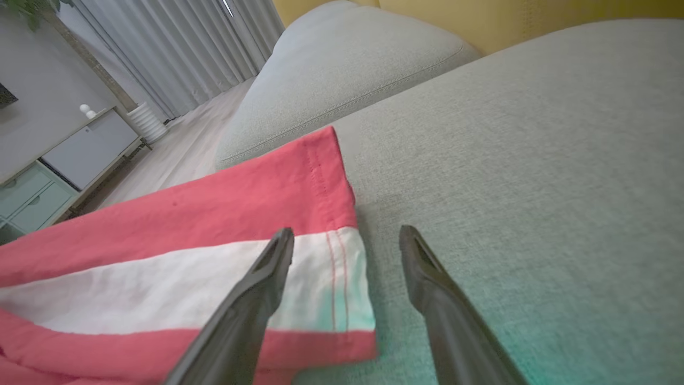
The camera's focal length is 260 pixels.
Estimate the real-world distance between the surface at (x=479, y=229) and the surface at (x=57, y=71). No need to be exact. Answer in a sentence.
A straight line from the surface at (x=479, y=229) to the surface at (x=57, y=71) would be 367 cm long.

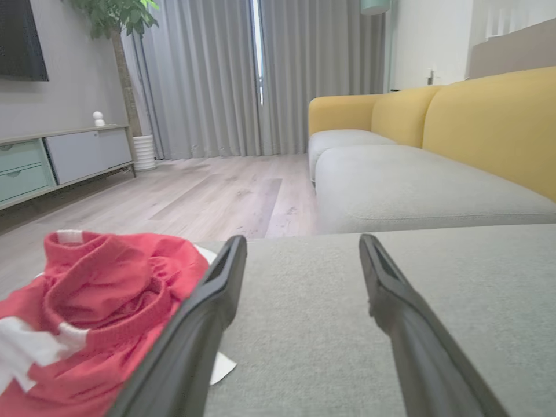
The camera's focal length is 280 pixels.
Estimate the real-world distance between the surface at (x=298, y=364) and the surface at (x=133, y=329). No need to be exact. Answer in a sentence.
A straight line from the surface at (x=298, y=364) to the surface at (x=133, y=329) would be 13 cm long.

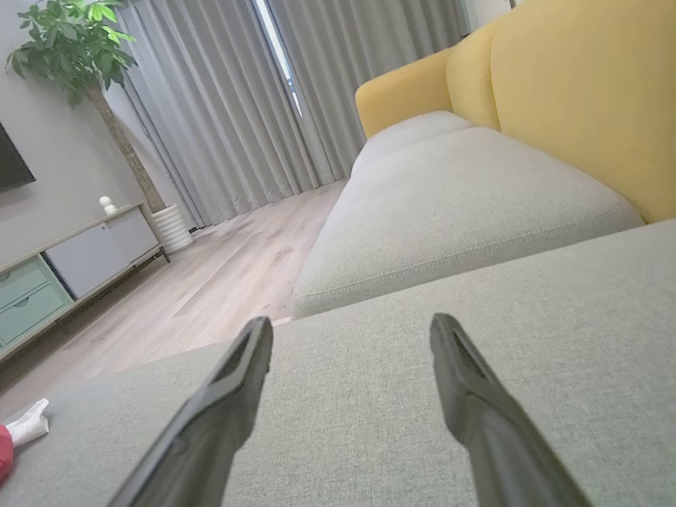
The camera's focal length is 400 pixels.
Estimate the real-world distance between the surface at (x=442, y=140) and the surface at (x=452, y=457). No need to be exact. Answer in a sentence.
A straight line from the surface at (x=442, y=140) to the surface at (x=452, y=457) would be 131 cm long.

